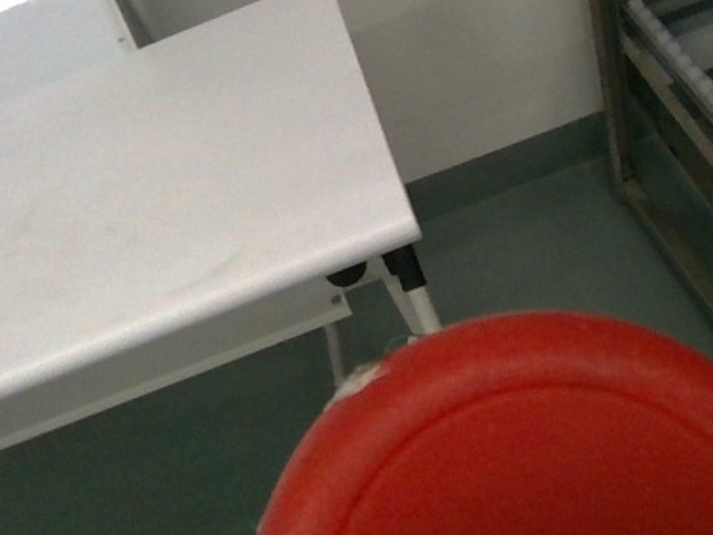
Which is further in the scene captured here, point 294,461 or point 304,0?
point 304,0

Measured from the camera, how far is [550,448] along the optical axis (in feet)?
0.227

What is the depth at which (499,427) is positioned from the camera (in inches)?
2.77

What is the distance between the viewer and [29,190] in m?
0.771

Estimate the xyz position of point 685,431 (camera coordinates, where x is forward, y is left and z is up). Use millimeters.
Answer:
(68, -30, -15)

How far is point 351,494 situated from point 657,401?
0.096 ft

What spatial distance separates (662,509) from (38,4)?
100.0 cm

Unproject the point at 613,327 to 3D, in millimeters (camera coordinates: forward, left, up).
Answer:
(72, -25, -6)

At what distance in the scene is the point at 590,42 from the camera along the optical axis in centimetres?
136.0

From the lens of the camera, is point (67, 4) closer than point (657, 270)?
Yes

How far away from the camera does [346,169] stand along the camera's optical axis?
620mm

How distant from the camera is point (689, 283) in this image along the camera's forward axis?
1.188 metres

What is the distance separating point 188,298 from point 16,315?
0.160 metres

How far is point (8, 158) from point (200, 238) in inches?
13.16

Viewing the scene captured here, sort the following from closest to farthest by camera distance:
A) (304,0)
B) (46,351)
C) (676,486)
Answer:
(676,486), (46,351), (304,0)

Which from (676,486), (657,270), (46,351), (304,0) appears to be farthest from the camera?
(657,270)

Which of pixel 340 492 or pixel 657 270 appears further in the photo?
pixel 657 270

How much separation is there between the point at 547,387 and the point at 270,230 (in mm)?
537

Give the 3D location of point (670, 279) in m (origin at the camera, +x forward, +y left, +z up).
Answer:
(1.275, -0.538, -0.023)

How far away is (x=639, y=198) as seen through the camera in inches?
52.15

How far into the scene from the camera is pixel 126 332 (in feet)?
1.898

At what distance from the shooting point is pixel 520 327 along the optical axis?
7.4 cm
